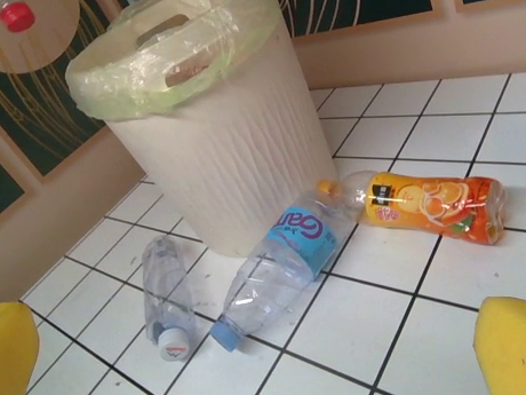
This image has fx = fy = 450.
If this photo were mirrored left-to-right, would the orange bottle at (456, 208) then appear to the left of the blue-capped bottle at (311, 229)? Yes
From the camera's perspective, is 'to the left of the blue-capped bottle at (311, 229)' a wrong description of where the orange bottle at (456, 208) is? Yes
